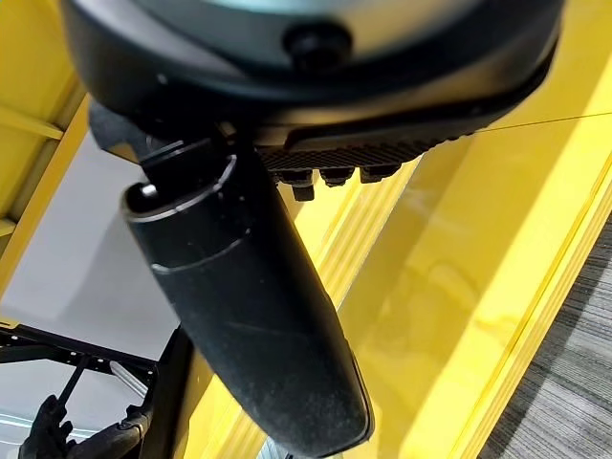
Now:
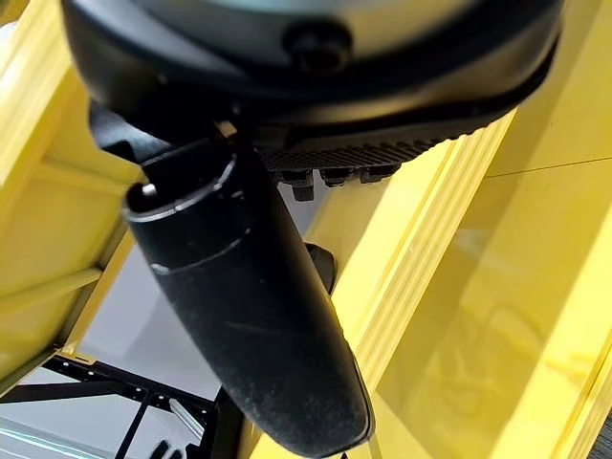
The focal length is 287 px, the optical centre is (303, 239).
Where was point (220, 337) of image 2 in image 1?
on the gripper
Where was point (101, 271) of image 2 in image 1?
[15, 222]
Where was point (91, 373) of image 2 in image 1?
[14, 337]
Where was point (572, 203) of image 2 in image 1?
[516, 165]
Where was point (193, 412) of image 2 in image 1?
[137, 374]
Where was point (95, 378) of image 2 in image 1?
[19, 342]
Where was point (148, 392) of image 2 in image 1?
[85, 356]
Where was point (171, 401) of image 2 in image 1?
[112, 363]
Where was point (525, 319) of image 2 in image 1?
[463, 275]
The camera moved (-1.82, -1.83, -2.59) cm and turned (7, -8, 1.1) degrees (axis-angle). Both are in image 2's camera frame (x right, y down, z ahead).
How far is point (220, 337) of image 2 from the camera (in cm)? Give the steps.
In image 1: it moves with the camera, so can't triangulate
Depth by eye ≈ 7.0 cm
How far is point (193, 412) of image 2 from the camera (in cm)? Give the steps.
In image 1: (137, 374)
Lens distortion: small
Corrected for the turn = (137, 374) rotated by (-7, 8, -1.1) degrees = (181, 411)
Shift in x = 181 - 193 = -12 px
Pixels from centre = 181 - 303 = -122 px
Depth = (focal length × move right - pixels from centre × move ahead) / shift = (287 × (-1.82) - (-122) × (-2.59)) / (-12) = (-522.34 - 315.98) / (-12) = -838.32 / (-12) = 69.9 cm
